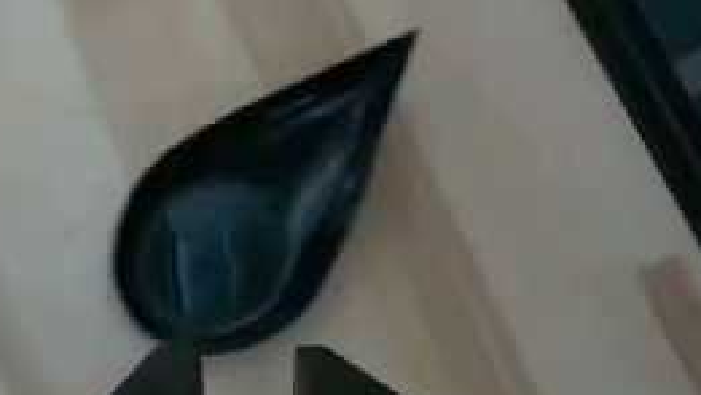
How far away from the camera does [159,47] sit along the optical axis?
22.9 centimetres

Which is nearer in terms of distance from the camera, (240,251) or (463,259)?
(240,251)

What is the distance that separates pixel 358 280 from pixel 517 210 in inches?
1.96

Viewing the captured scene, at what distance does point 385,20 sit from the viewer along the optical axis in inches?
9.93

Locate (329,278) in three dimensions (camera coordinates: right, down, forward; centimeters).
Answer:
(-0.6, 2.1, 22.6)

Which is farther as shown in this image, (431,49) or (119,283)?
(431,49)

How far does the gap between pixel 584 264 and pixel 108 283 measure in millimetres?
128

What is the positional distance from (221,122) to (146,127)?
24mm

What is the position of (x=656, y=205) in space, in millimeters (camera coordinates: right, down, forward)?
(82, 3, 261)

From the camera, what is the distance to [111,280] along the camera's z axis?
20.8 cm

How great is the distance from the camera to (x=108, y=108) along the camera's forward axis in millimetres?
220

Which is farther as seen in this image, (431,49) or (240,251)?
(431,49)

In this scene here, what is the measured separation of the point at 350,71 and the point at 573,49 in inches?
3.17

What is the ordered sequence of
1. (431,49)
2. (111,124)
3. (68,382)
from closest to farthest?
(68,382) → (111,124) → (431,49)

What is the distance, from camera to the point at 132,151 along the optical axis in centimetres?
21.9

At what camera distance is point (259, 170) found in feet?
0.692

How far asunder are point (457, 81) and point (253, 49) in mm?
58

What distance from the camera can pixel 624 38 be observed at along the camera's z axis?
271mm

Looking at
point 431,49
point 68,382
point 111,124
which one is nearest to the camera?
point 68,382

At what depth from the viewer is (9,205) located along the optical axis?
0.205m

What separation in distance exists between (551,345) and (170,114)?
11.7cm

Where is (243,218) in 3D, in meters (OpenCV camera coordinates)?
(-0.026, 0.005, 0.208)

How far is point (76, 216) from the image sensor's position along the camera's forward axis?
8.25 inches
